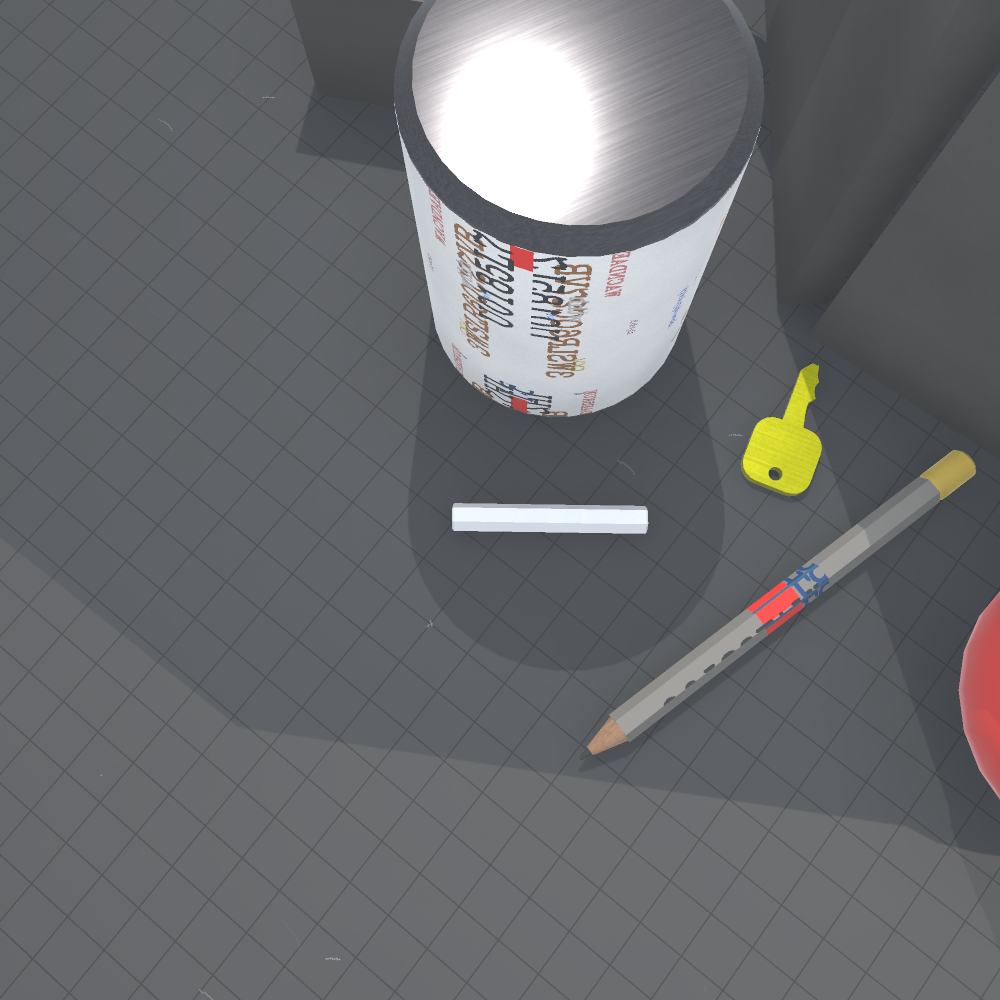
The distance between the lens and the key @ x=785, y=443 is 29.5 cm.
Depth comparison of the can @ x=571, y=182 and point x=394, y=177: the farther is point x=394, y=177.
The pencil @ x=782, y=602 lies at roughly 28.0 cm from the camera.
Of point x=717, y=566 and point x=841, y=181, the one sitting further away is point x=717, y=566.
